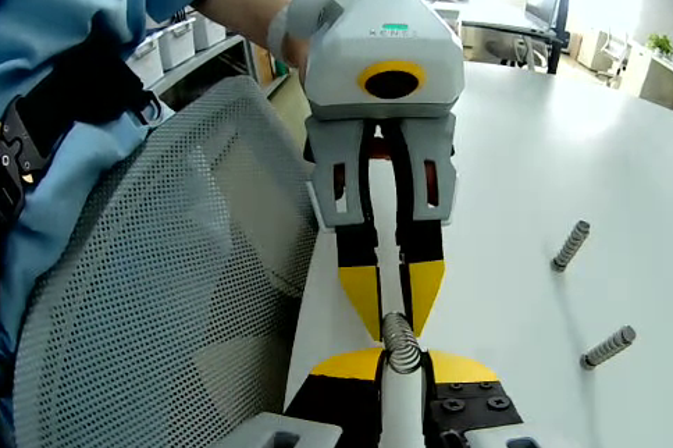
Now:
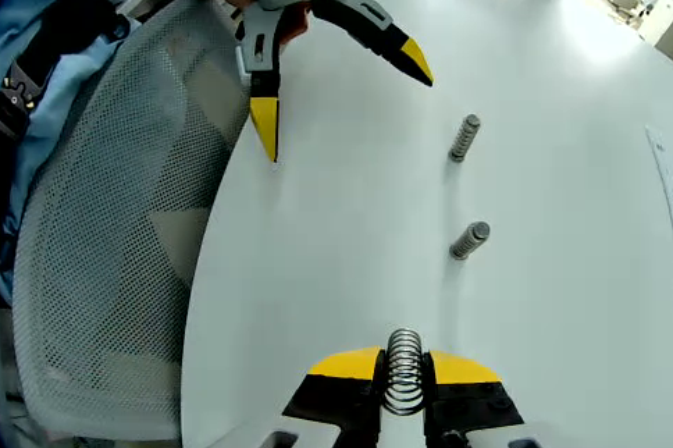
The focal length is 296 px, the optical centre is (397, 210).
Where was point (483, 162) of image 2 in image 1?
[579, 263]
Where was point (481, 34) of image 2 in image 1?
[524, 132]
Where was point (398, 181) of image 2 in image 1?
[513, 303]
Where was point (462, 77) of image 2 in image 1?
[528, 180]
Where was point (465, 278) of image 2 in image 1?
[598, 386]
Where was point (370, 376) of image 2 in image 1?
on the gripper
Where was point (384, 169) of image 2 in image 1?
[495, 292]
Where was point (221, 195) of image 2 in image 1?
[302, 345]
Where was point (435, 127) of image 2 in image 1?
[527, 238]
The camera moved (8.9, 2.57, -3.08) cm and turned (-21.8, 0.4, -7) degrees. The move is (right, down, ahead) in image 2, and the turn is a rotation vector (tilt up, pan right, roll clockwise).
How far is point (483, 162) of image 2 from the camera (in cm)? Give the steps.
Same point in image 1: (579, 263)
Lens distortion: too large to triangulate
Depth ≈ 28.7 cm
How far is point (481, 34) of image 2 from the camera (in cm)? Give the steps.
Same point in image 1: (524, 132)
Lens distortion: too large to triangulate
Depth ≈ 38.3 cm
